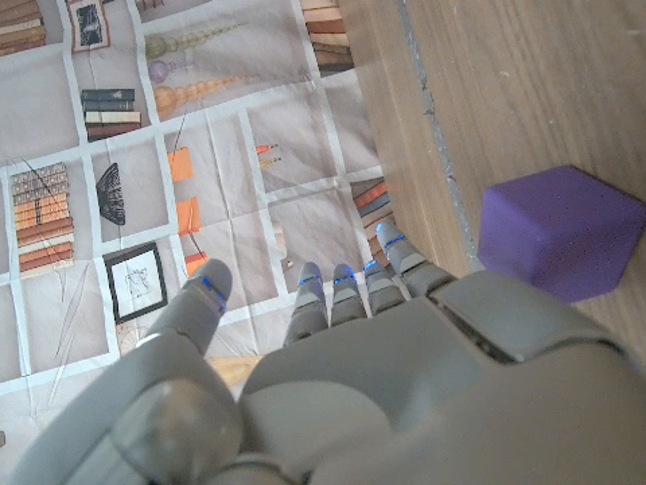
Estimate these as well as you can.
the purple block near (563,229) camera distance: 10.6 cm.
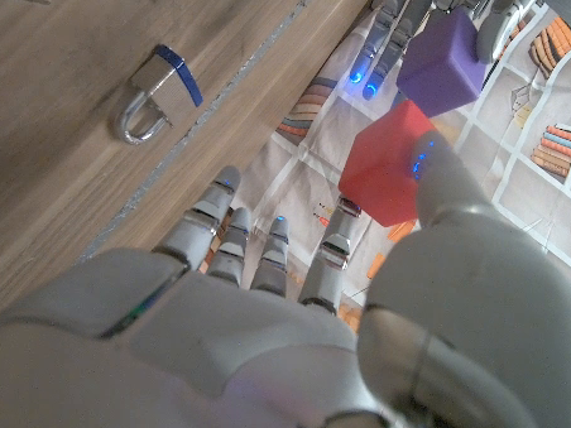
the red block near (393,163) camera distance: 12.1 cm.
